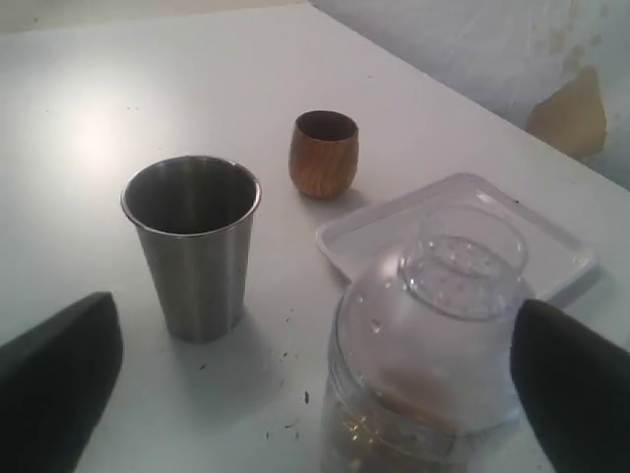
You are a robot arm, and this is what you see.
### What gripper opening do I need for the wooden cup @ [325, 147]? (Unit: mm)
72 millimetres

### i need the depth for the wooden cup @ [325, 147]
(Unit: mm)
489 millimetres

